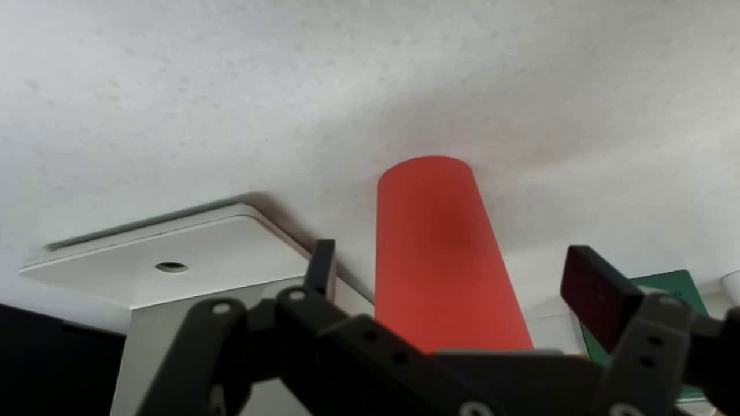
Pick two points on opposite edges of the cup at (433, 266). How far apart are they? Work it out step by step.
Actual size ≈ 6.5 cm
Opposite edges: (374, 288), (497, 244)
Apparent size = √((497 - 374)² + (288 - 244)²) = 131 px
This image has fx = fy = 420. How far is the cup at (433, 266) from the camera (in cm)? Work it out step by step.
Distance from the camera = focal length × actual size / apparent size = 420 × 6.5 / 131 = 20.8 cm
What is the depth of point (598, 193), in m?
0.289
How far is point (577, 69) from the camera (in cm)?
18.8
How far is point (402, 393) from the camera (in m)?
0.074
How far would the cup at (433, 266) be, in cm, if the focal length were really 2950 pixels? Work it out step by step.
Distance from the camera = focal length × actual size / apparent size = 2950 × 6.5 / 131 = 146.4 cm
